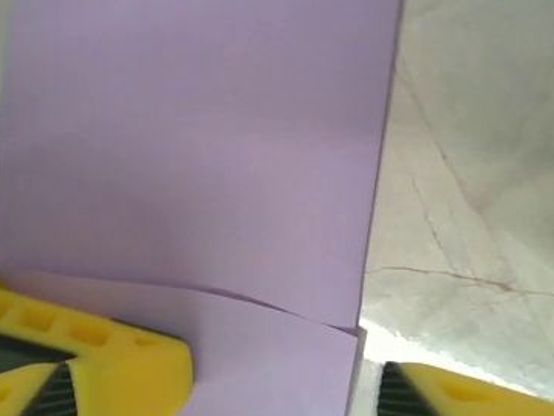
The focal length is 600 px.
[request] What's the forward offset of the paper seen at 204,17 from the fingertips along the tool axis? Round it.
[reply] Approximately 0.09 m.
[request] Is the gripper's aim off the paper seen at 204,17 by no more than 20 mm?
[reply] nope
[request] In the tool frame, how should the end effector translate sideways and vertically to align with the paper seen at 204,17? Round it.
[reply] 0.01 m left, then 0.04 m up.
